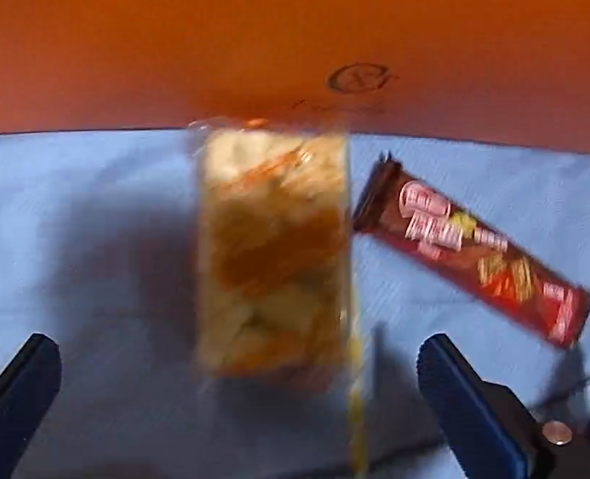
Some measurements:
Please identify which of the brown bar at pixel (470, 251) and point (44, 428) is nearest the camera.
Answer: Point (44, 428).
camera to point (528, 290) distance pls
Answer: 17.8 centimeters.
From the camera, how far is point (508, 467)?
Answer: 6.8 centimeters.
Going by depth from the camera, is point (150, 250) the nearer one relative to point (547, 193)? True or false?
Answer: True.
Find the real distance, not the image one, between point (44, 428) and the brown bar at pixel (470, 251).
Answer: 18.7 centimeters.
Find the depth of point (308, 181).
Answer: 15.4 centimeters.
